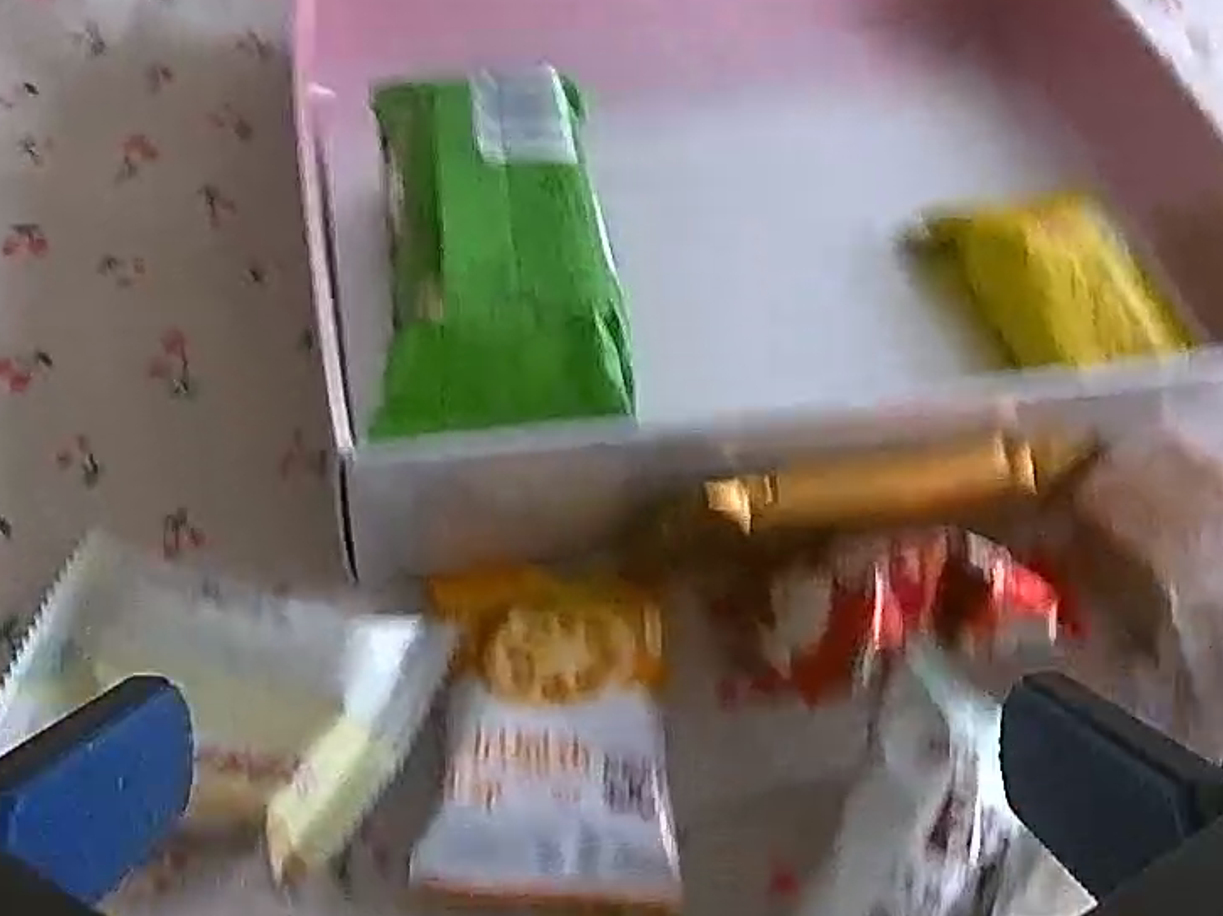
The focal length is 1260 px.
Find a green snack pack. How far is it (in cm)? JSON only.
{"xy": [506, 307], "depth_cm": 25.3}
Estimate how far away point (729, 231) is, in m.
0.339
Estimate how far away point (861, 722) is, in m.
0.250
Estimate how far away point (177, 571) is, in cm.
24.7
